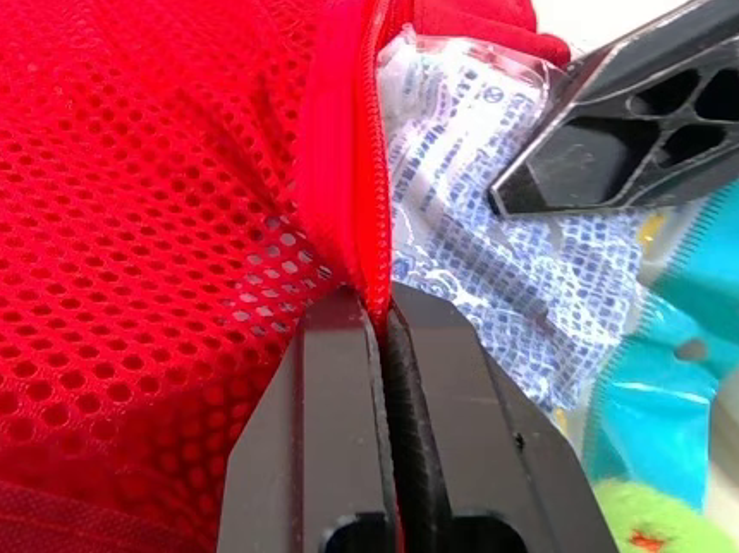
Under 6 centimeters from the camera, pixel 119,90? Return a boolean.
false
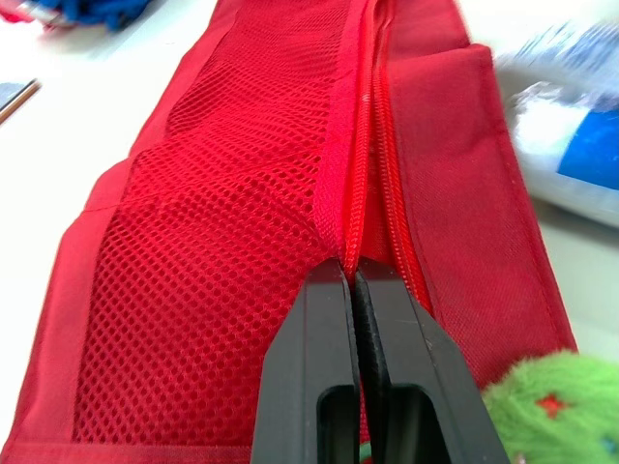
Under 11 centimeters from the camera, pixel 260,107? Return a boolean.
false
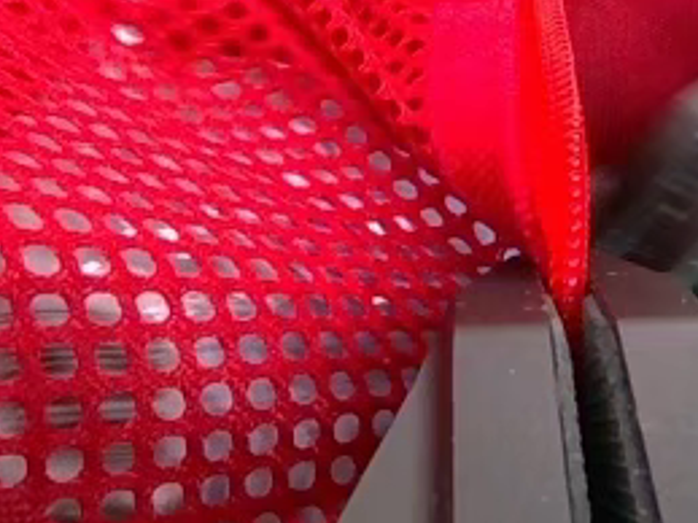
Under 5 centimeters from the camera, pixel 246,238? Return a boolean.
false
